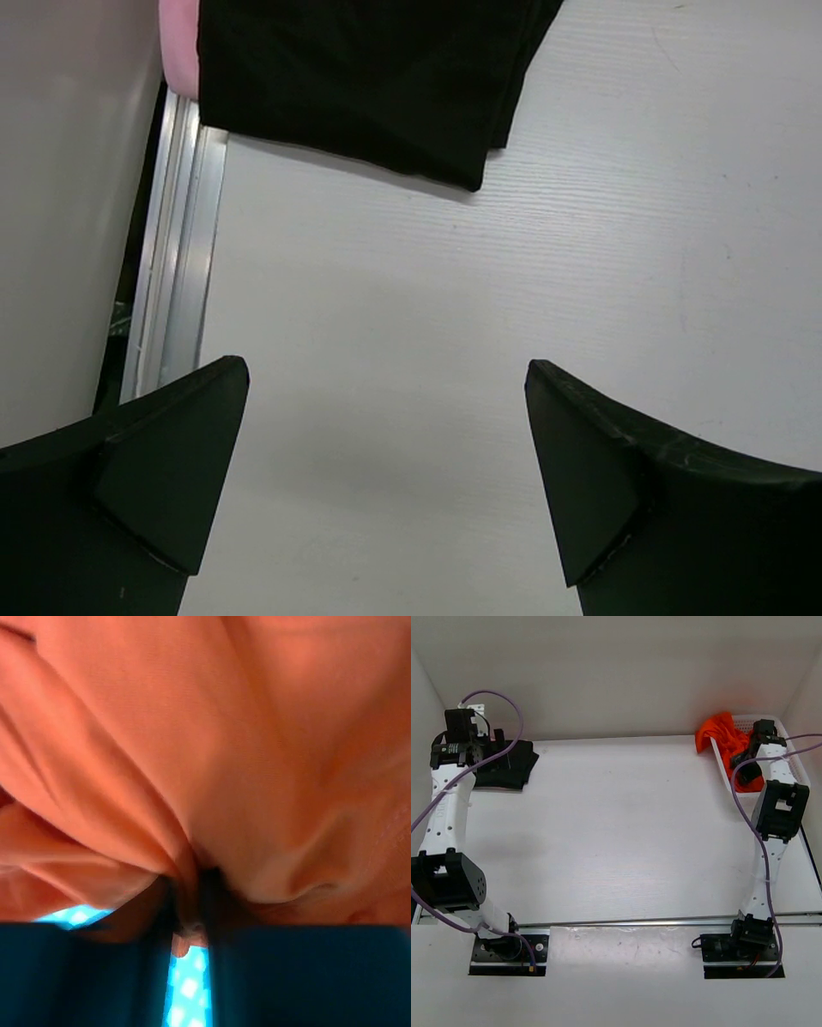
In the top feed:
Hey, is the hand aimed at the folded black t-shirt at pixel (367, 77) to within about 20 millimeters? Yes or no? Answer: no
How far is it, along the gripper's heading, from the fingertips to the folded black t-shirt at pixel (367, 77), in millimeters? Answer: About 267 millimeters.
